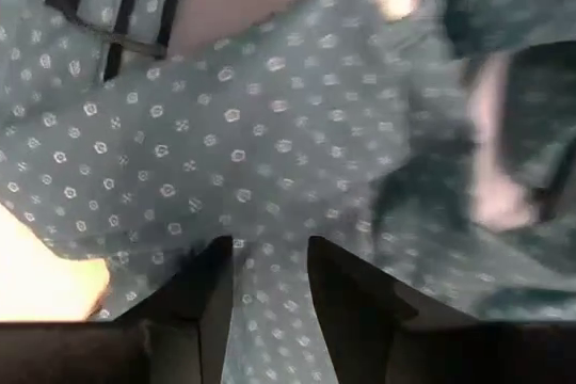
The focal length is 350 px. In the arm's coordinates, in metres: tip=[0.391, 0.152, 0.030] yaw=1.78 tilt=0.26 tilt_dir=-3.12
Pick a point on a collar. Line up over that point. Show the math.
Collar: pixel (267, 228)
Going straight down, the gripper lands at: (268, 244)
Offset right in the image ≈ -0.001 m
Offset up in the image ≈ 0.006 m
Image right, in the arm's axes = (cos(yaw), sin(yaw)) = (cos(1.78), sin(1.78)) = (-0.208, 0.978)
Image up, in the arm's axes = (-sin(yaw), cos(yaw)) = (-0.978, -0.208)
Move = offset right × image right + offset up × image up = -0.001 × (-0.208, 0.978) + 0.006 × (-0.978, -0.208) = (-0.006, -0.002) m
New position = tip + move = (0.391, 0.152) + (-0.006, -0.002) = (0.385, 0.150) m
Distance to move = √((-0.006)² + (-0.002)²) = 0.006 m
Already lined up (within 0.02 m)? 0.006 < 0.02, so yes
